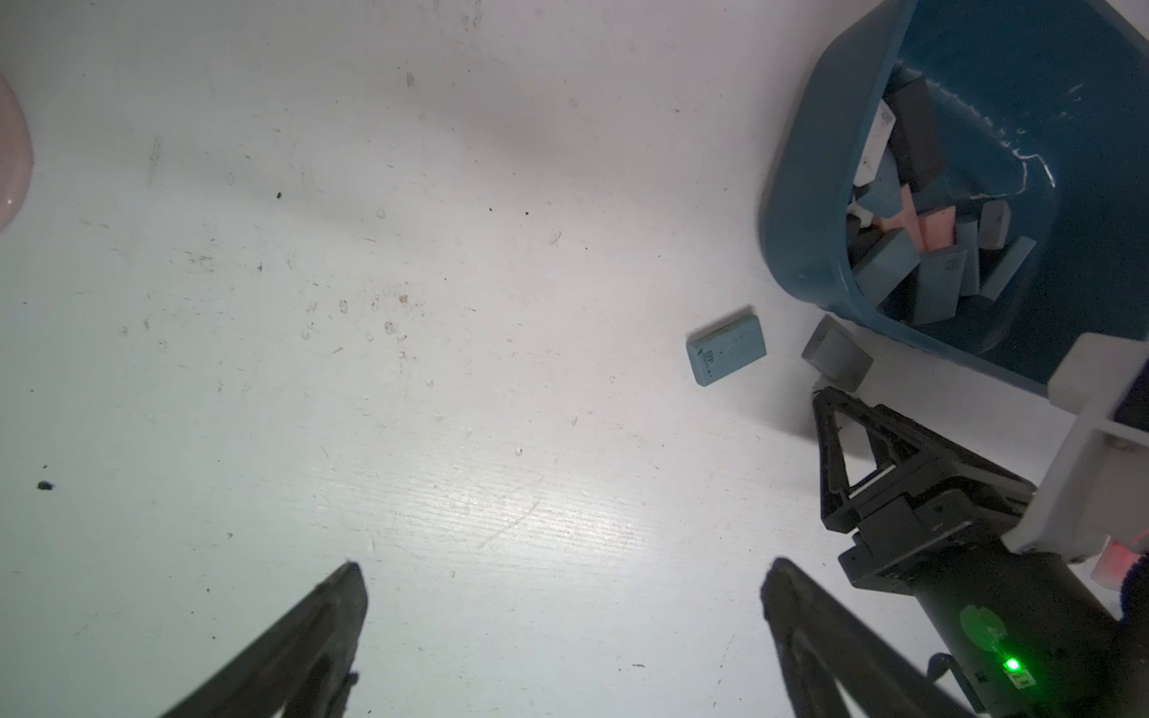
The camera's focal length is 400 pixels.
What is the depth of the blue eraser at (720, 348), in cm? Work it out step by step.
True span ≈ 4.8 cm
Endpoints: (690, 364), (761, 328)
Apparent span = √((761 − 690)² + (364 − 328)²) = 80 px
Distance = focal length × true span / apparent span = 400 × 4.8 / 80 = 24.0 cm
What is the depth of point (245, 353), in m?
0.187
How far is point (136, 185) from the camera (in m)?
0.167
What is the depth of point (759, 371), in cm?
25.5
